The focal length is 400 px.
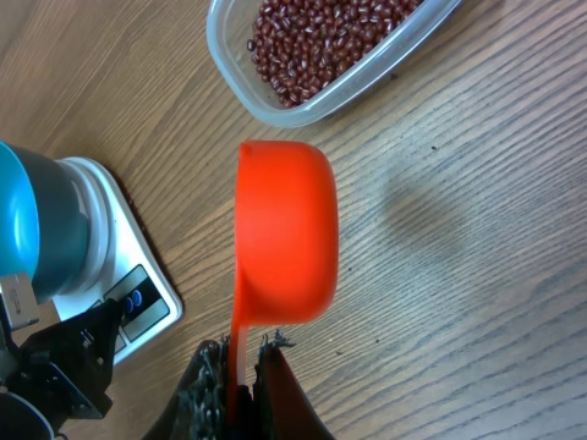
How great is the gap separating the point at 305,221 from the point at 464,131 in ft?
0.697

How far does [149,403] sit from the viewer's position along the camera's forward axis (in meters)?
0.391

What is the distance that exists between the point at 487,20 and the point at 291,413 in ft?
0.915

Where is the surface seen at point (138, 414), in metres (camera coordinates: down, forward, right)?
(0.203, 0.398, -0.161)

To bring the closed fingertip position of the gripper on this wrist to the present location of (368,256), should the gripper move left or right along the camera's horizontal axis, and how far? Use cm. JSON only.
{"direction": "right", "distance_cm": 6.4}

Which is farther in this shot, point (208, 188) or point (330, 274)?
point (208, 188)

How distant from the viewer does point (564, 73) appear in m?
0.245

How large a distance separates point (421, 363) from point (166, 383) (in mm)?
242

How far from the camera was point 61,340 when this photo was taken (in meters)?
0.286

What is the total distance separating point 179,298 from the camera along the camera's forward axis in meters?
0.370

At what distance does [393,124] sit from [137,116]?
9.86 inches

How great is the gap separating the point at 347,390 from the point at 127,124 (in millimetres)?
322

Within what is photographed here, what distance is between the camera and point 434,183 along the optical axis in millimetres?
275

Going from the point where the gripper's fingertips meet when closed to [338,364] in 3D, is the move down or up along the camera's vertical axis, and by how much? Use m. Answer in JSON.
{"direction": "down", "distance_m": 0.076}

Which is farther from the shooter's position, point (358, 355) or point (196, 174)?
point (196, 174)

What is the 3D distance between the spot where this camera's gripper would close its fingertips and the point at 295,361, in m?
0.240

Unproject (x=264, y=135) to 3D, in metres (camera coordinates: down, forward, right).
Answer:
(-0.070, 0.327, -0.024)

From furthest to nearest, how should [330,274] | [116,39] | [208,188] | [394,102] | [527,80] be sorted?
[116,39]
[208,188]
[394,102]
[527,80]
[330,274]

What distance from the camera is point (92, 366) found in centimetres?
30.9

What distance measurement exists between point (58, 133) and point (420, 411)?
0.461 m

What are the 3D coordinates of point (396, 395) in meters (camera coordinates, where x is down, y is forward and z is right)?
(0.124, 0.289, 0.072)

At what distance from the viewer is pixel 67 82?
430mm

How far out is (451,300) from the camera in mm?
272

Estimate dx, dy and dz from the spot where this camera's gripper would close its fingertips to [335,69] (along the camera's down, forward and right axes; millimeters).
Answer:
(-131, 161, 36)

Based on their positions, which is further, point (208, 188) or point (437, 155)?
point (208, 188)

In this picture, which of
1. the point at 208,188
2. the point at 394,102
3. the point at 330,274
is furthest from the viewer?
the point at 208,188

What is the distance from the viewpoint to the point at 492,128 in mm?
260
